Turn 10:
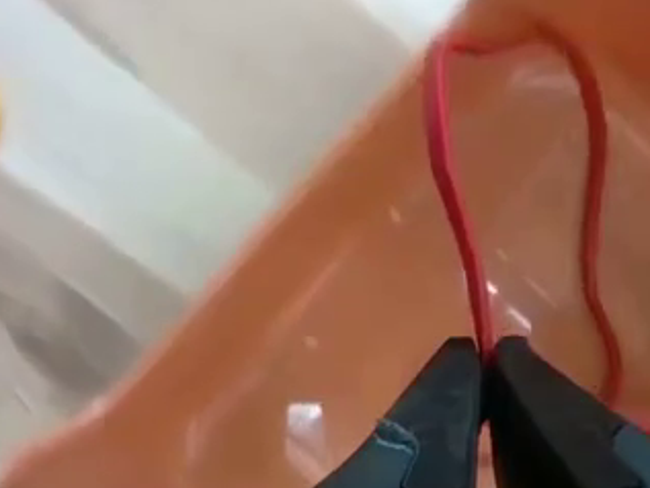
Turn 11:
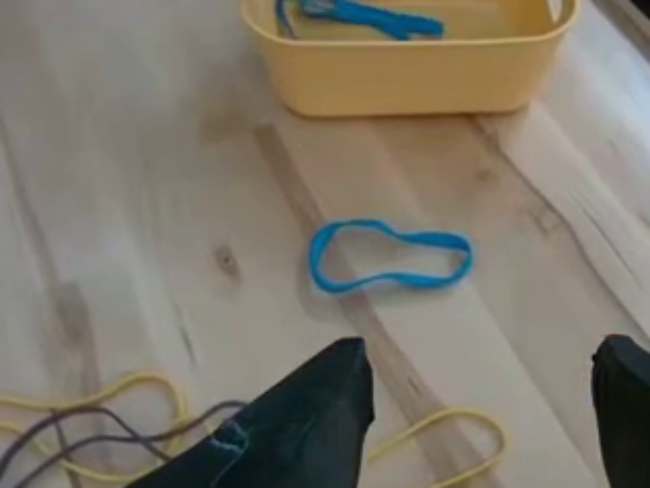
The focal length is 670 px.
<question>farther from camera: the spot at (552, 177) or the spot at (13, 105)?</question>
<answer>The spot at (13, 105)</answer>
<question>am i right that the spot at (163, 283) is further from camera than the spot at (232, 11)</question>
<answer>Nope</answer>
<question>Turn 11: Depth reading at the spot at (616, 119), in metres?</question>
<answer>~0.333 metres</answer>
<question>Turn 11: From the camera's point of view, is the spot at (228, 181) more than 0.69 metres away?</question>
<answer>Nope</answer>
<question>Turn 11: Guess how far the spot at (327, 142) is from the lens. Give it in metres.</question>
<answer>~0.338 metres</answer>
